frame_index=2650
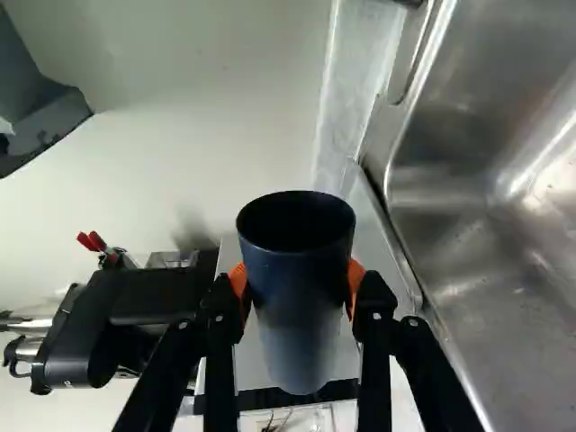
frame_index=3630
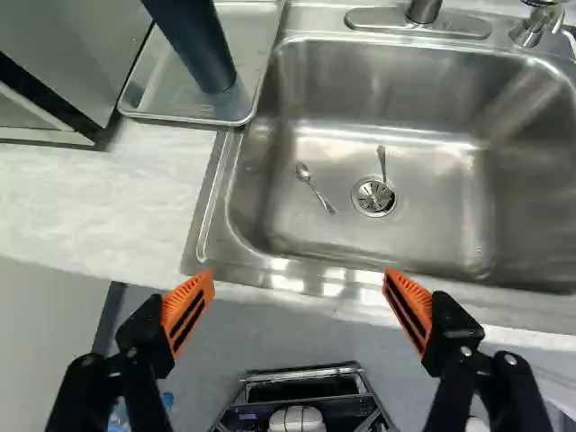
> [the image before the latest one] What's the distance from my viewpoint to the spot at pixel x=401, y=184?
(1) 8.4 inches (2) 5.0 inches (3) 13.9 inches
(3) 13.9 inches
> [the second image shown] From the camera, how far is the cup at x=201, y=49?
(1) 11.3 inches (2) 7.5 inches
(1) 11.3 inches
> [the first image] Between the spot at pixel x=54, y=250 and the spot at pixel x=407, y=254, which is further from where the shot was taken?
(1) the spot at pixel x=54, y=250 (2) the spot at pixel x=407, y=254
(1) the spot at pixel x=54, y=250
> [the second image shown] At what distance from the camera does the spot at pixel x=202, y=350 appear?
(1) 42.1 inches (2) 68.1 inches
(1) 42.1 inches
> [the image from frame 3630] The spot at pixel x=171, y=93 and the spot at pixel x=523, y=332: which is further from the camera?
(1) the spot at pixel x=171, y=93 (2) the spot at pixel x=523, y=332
(1) the spot at pixel x=171, y=93
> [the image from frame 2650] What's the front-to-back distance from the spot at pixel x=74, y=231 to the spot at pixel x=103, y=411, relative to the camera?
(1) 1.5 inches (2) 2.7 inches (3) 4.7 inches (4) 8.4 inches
(4) 8.4 inches
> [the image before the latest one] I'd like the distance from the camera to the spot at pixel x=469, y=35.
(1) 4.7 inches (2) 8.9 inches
(2) 8.9 inches
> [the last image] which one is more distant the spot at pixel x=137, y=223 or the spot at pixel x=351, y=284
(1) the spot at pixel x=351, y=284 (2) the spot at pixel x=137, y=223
(2) the spot at pixel x=137, y=223
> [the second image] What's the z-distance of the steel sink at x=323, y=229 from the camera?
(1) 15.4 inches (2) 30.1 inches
(1) 15.4 inches
